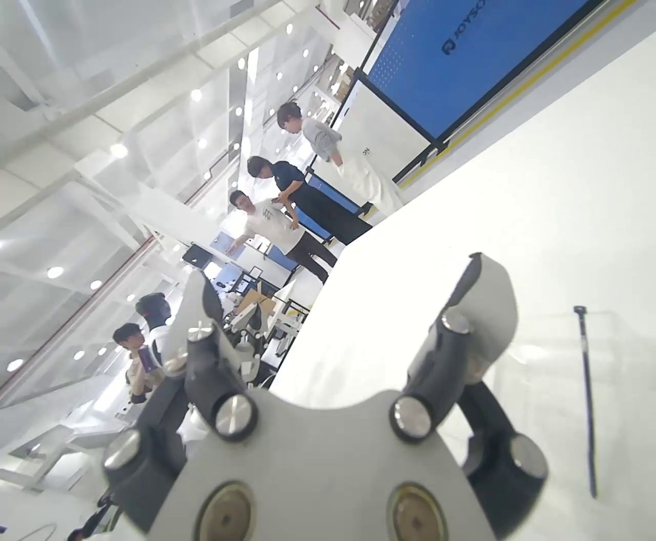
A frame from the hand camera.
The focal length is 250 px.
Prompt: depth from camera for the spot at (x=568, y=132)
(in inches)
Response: About 10.8 in from the camera.

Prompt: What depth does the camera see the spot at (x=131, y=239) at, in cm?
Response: Maybe 450.1 cm.

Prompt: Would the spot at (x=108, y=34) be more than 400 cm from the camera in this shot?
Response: No.

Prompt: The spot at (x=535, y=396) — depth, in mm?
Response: Around 165 mm.

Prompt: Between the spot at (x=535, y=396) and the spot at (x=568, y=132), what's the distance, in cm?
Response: The distance is about 30.2 cm.

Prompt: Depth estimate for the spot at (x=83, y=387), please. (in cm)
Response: I'd say 406.6 cm.

